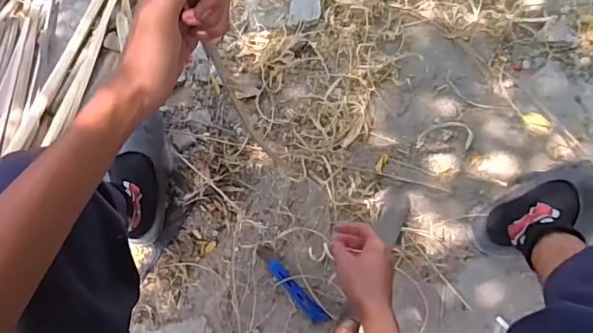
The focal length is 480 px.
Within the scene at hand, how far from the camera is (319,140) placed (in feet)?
3.329

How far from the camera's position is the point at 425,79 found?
3.580 feet

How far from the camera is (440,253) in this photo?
93.2 centimetres

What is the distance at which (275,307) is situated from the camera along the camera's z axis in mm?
911

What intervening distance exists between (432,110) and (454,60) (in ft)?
0.456

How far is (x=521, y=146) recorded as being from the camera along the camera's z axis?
3.433ft

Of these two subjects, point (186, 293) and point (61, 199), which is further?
point (186, 293)

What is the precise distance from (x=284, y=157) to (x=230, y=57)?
283mm

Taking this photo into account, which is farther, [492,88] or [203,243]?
[492,88]

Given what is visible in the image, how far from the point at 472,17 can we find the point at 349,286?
2.625 ft

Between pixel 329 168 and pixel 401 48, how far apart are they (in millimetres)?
357

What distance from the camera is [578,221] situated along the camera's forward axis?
937 millimetres

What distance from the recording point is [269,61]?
1065 millimetres

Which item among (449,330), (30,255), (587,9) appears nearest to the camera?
(30,255)

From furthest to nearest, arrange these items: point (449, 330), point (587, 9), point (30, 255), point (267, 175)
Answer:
point (587, 9) > point (267, 175) > point (449, 330) > point (30, 255)

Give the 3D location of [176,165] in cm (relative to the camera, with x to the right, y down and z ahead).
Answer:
(-24.4, -0.1, 95.6)

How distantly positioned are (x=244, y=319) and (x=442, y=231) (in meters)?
0.417

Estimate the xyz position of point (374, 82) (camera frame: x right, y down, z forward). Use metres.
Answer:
(0.169, -0.186, 1.069)

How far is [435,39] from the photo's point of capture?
3.718ft

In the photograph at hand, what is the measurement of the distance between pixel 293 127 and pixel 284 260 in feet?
0.910

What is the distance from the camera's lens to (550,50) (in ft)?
3.678

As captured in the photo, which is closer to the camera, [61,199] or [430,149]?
[61,199]

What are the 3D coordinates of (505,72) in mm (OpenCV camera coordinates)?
(457, -209, 1098)
